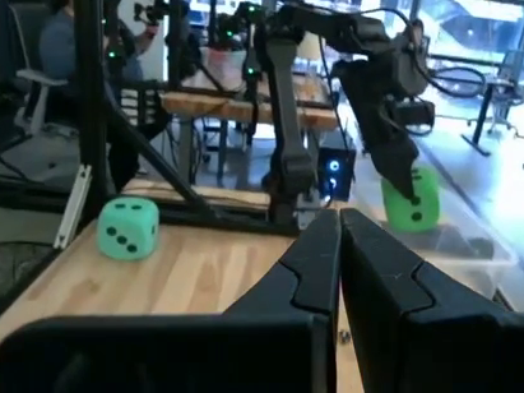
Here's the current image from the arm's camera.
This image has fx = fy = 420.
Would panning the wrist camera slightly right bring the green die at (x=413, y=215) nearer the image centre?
yes
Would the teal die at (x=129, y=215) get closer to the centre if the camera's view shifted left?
yes
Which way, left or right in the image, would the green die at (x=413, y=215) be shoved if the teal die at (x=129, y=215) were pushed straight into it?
right
